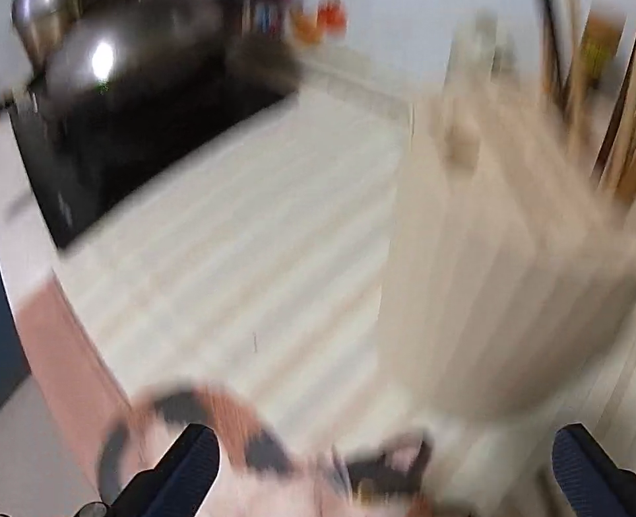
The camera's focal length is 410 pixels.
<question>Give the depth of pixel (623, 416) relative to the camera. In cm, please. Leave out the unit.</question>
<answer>24.9</answer>
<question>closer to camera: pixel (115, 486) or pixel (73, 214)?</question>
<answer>pixel (115, 486)</answer>
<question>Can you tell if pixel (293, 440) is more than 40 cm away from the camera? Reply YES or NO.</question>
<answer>NO</answer>
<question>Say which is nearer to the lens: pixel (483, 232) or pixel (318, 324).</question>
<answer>pixel (483, 232)</answer>
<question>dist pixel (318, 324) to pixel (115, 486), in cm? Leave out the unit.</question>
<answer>22.4</answer>
